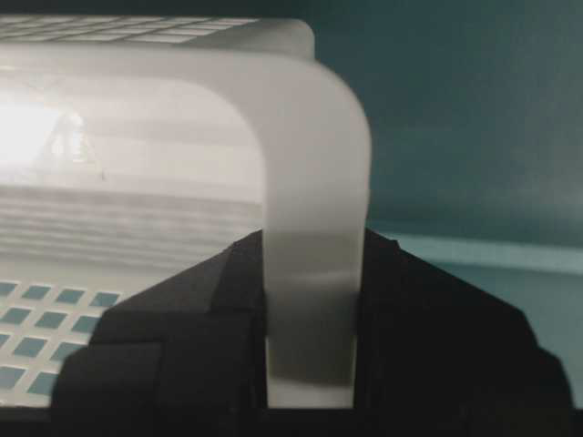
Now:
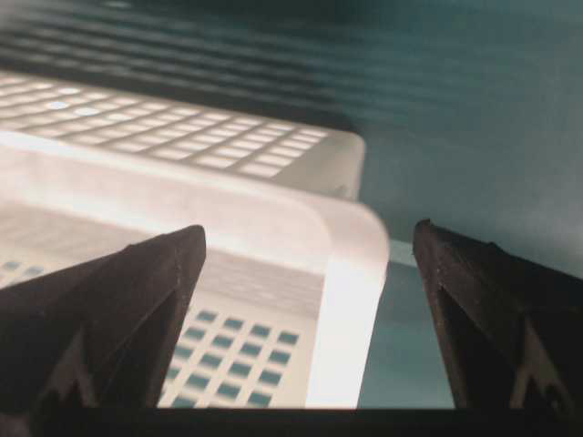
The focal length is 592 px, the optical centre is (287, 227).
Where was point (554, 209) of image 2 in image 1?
[544, 181]
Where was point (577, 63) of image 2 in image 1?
[553, 23]
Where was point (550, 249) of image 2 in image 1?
[545, 222]
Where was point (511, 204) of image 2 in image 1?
[499, 181]
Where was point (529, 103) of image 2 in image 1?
[506, 73]
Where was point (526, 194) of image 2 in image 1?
[513, 169]
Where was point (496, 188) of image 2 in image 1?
[480, 167]
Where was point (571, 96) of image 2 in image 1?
[551, 60]
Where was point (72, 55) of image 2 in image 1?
out of view
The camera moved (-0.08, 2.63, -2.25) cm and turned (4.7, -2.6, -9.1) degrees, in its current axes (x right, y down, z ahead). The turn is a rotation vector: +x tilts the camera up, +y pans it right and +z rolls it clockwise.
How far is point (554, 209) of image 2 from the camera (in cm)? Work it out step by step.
Same point in image 1: (544, 181)
Lens distortion: small
With the camera's turn undone = (544, 181) rotated by (-4.7, 2.6, 9.1) degrees = (577, 273)
Parallax in y = 273 - 209 = 64 px
Pixels from centre = 273 - 227 = 46 px
Depth = (focal length * move down - pixels from centre * move ahead) / parallax = (592 * 2.63 - 46 * (-2.25)) / 64 = (1556.96 - (-103.5)) / 64 = 1660.46 / 64 = 25.9 cm
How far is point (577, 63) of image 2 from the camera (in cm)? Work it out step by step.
Same point in image 1: (553, 23)
Lens distortion: small
With the camera's turn undone = (553, 23) rotated by (-4.7, 2.6, 9.1) degrees = (605, 118)
Parallax in y = 118 - 63 = 55 px
Pixels from centre = 118 - 227 = -109 px
Depth = (focal length * move down - pixels from centre * move ahead) / parallax = (592 * 2.63 - (-109) * (-2.25)) / 55 = (1556.96 - 245.25) / 55 = 1311.71 / 55 = 23.8 cm
